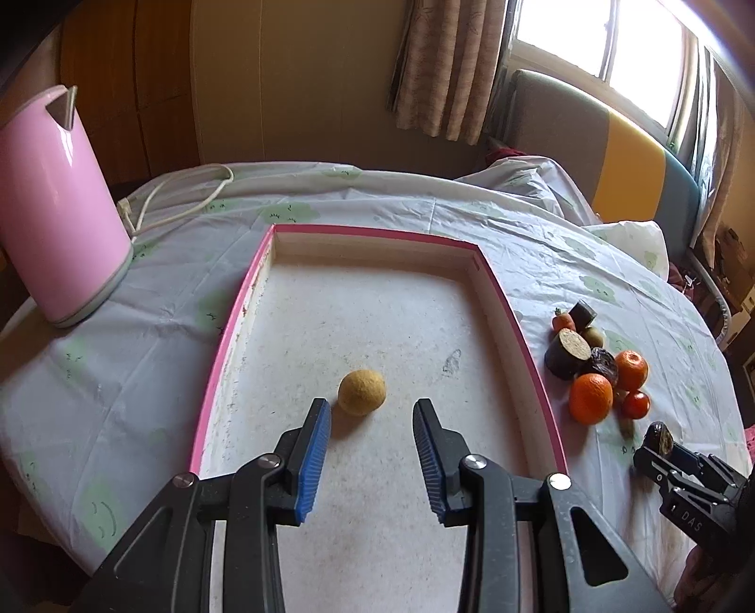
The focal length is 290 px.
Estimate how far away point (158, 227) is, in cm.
27.8
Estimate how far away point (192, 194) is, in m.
0.32
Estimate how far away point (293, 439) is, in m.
0.09
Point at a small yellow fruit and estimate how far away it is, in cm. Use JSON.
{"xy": [363, 388], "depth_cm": 14.9}
